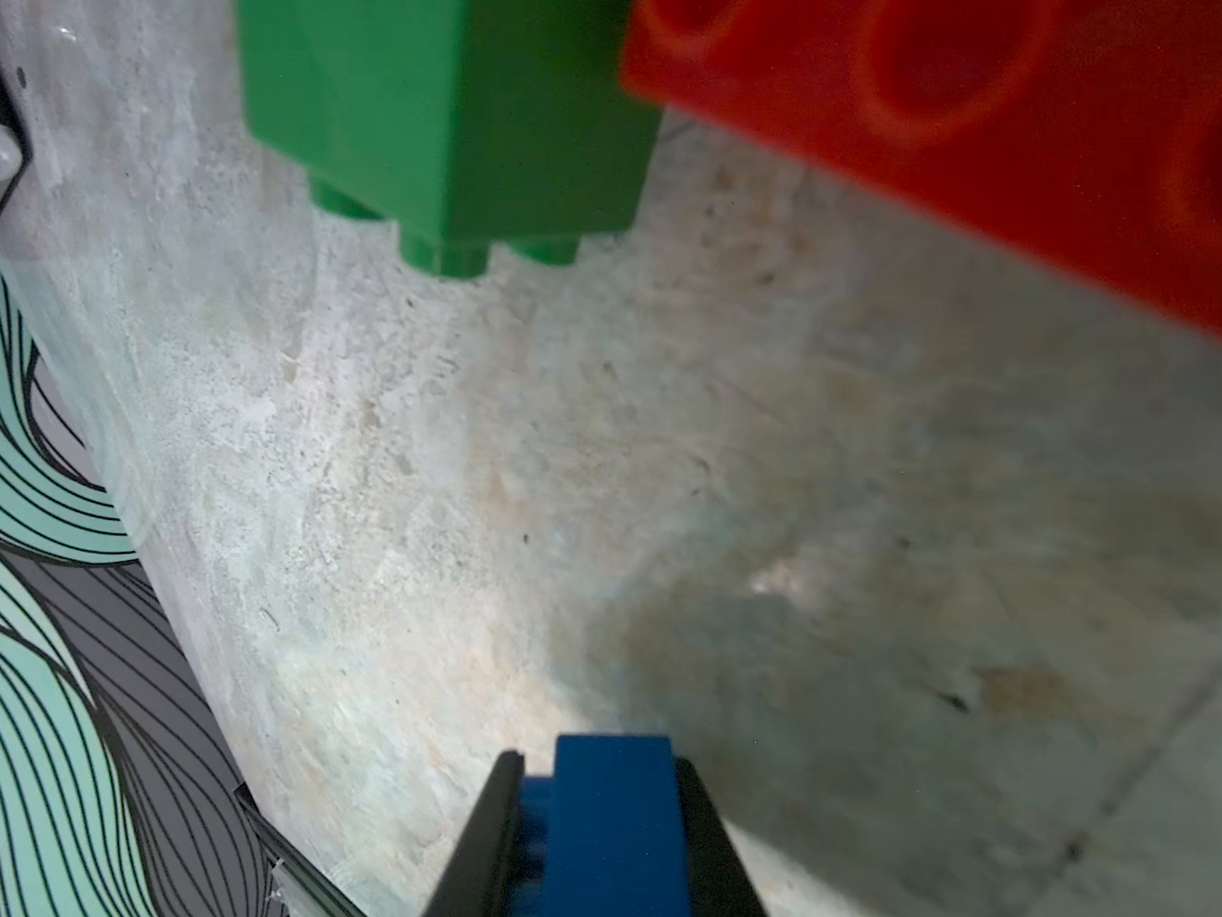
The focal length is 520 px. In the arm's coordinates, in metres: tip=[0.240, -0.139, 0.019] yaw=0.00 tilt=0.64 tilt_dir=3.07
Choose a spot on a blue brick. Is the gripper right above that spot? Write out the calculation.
Blue brick: pixel (611, 832)
Spot straight below the gripper: (623, 728)
Offset right in the image ≈ 0.015 m (measured in the arm's xy plane; from this camera angle, the point appears left of the landing spot)
Offset up in the image ≈ 0.017 m (measured in the arm's xy plane; from this camera angle, the point appears below the landing spot)
Image right, in the arm's axes = (cos(yaw), sin(yaw)) = (cos(0.00), sin(0.00)) = (1.000, 0.000)
Image up, in the arm's axes = (-sin(yaw), cos(yaw)) = (0.000, 1.000)
Move = offset right × image right + offset up × image up = 0.015 × (1.000, 0.000) + 0.017 × (0.000, 1.000) = (0.015, 0.017) m
Goal = tip + move = (0.240, -0.139) + (0.015, 0.017) = (0.255, -0.122) m
Length of the move = √(0.015² + 0.017²) = 0.023 m
Lined up (within 0.02 m)? 0.023 ≥ 0.02, so no
